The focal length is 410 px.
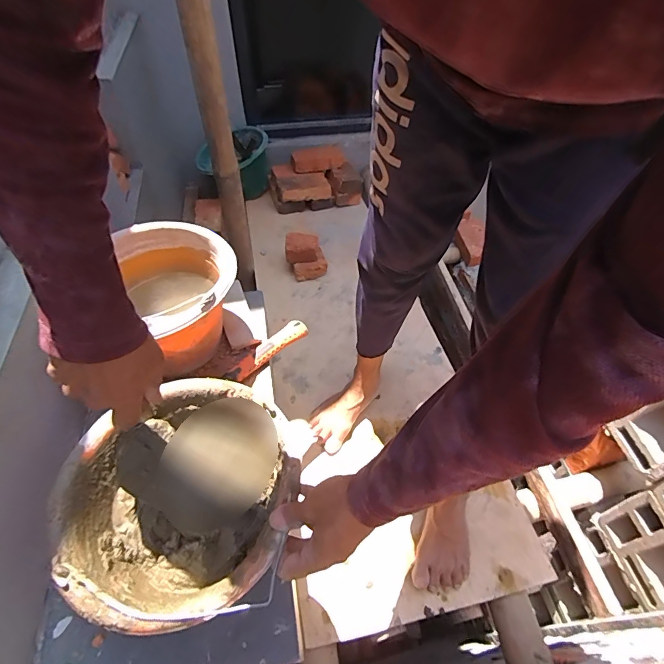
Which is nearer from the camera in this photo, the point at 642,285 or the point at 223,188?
the point at 642,285

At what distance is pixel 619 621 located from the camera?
87.3 cm

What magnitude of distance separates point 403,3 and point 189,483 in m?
0.51

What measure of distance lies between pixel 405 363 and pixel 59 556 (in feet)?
2.72

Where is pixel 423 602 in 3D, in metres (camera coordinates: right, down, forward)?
(0.160, 0.474, 0.719)

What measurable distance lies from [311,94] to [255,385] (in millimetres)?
2213

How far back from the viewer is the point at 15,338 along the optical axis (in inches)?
19.51

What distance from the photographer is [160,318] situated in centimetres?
55.2

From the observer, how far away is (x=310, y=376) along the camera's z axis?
1.04 metres

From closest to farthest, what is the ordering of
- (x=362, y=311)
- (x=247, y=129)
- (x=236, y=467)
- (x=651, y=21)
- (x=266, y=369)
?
(x=651, y=21) < (x=236, y=467) < (x=266, y=369) < (x=362, y=311) < (x=247, y=129)

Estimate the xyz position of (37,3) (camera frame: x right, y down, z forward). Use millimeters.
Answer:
(-158, -176, 221)

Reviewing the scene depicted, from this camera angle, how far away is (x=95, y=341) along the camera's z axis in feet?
1.06

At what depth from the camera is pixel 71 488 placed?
42.3 cm

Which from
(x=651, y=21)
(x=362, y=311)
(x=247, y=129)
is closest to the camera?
(x=651, y=21)

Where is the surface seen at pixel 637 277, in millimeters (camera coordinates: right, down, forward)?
(139, -25, 187)

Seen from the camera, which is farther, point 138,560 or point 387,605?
point 387,605

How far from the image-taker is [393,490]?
325mm

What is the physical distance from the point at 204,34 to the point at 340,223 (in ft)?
2.66

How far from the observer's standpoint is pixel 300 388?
1009 mm

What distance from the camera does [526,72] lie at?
0.23 metres

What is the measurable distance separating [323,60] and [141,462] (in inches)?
97.84

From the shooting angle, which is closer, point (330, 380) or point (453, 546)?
point (453, 546)

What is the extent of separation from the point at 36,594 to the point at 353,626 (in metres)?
0.48
